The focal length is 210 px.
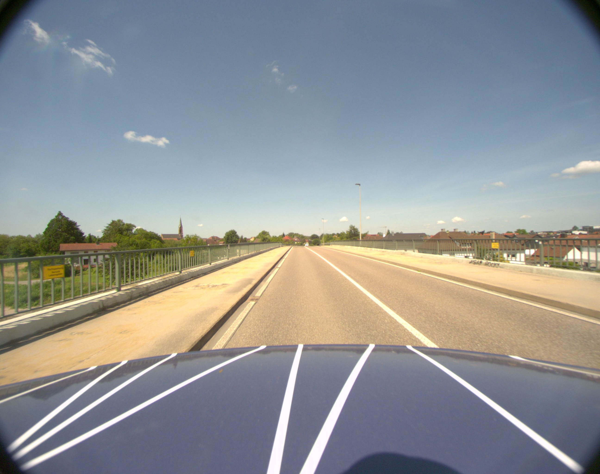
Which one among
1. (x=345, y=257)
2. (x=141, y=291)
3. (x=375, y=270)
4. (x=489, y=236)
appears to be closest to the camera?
(x=141, y=291)

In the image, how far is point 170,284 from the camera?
6.45 meters

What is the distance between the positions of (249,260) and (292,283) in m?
8.38

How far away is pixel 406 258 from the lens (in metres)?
14.0

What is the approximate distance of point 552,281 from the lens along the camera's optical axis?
6.25m

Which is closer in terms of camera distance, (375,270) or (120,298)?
(120,298)

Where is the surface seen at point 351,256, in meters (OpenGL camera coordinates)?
(4.36, -1.49, -18.20)

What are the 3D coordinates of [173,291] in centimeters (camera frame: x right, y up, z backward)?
(-382, -156, -632)

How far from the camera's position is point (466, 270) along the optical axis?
27.9 feet

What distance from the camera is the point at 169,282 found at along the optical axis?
21.6ft

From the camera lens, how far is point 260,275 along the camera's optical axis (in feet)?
28.7

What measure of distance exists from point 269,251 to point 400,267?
57.9 ft

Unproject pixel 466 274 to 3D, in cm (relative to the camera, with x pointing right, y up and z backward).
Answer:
(606, -129, -771)

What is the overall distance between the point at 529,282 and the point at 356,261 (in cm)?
847

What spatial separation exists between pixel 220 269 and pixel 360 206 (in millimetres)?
21385

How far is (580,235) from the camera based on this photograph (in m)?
66.1

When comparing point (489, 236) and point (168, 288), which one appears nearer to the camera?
point (168, 288)

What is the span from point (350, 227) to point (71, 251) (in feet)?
315

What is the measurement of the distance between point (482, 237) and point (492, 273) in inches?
2068

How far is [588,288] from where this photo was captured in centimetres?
538

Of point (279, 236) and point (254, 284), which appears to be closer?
point (254, 284)

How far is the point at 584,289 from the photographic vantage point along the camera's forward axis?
5370 millimetres

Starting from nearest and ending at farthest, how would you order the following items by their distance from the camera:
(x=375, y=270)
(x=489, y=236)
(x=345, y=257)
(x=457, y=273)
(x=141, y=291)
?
(x=141, y=291) → (x=457, y=273) → (x=375, y=270) → (x=345, y=257) → (x=489, y=236)
